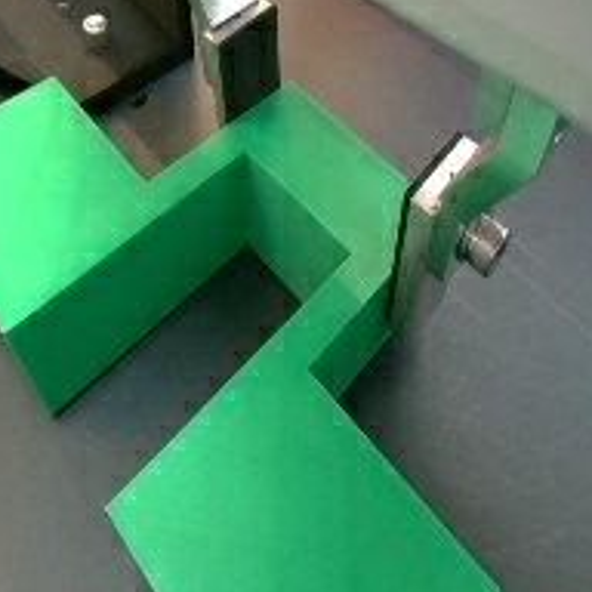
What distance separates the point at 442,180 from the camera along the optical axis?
10.5 centimetres

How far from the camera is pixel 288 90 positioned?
158 millimetres

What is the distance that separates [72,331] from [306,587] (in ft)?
0.260

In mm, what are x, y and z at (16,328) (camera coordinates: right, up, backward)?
(-66, -6, -113)

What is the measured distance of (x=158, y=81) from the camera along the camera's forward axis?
20.2 cm

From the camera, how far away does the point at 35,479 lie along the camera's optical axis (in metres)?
0.124

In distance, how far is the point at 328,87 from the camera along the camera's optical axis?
20.5 cm

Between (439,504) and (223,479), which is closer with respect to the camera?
(223,479)

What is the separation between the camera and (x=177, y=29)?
0.199m

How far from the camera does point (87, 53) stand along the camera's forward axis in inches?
7.75

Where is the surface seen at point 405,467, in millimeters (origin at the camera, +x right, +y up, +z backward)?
(30, -35, -130)

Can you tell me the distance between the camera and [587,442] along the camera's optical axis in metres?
0.136

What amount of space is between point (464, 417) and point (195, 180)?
92 millimetres

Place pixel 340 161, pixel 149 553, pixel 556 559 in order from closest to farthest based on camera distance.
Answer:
1. pixel 149 553
2. pixel 556 559
3. pixel 340 161

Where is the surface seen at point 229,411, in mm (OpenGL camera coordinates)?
(-14, -19, -103)

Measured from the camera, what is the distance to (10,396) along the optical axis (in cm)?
13.4

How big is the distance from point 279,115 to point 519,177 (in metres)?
0.081

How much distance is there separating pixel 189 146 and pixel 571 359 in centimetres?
14.4

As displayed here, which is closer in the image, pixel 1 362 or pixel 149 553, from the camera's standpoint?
pixel 149 553

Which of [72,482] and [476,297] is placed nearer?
[72,482]

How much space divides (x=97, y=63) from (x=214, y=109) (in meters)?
0.048

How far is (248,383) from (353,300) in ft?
0.103

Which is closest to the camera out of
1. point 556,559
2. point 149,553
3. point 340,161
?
point 149,553
